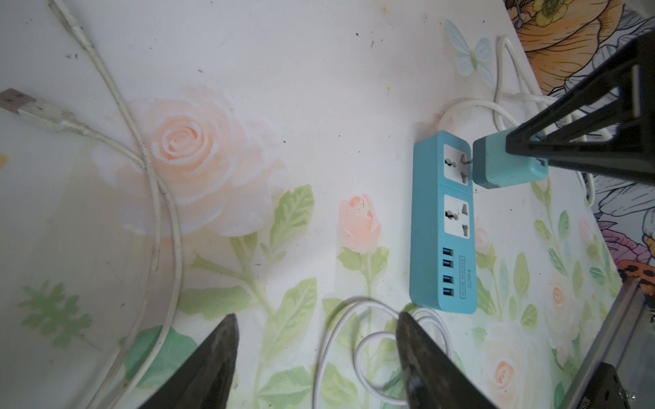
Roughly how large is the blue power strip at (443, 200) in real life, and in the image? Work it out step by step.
True size: about 15.7 cm
Edge pixels: (443, 131), (443, 310)
Apparent size = 310 - 131 = 179 px
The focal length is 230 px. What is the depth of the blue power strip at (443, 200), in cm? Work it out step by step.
Depth = focal length * true size / apparent size = 230 * 15.7 / 179 = 20.2 cm
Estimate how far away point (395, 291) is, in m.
0.211
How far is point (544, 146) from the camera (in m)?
0.168
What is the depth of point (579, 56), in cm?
40.7
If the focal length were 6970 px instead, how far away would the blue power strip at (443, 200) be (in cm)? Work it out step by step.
Depth = focal length * true size / apparent size = 6970 * 15.7 / 179 = 611.3 cm
